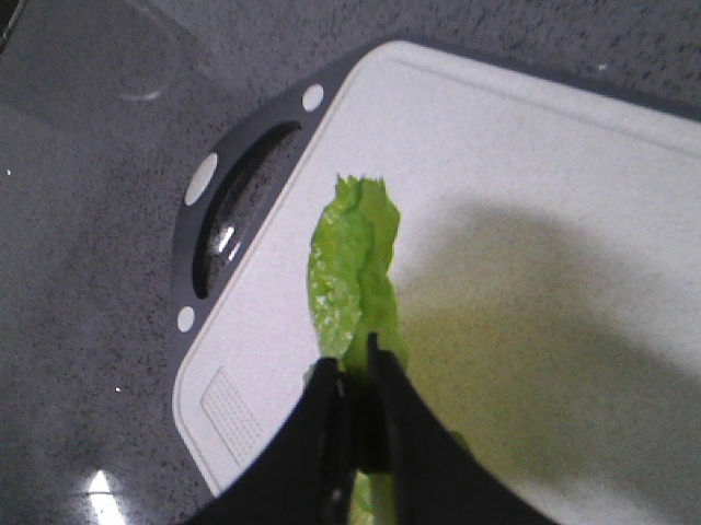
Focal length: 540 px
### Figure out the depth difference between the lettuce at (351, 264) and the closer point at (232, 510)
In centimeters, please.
6.3 cm.

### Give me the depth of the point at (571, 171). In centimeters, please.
19.4 cm.

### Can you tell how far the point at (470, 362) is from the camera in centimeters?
19.6 cm.

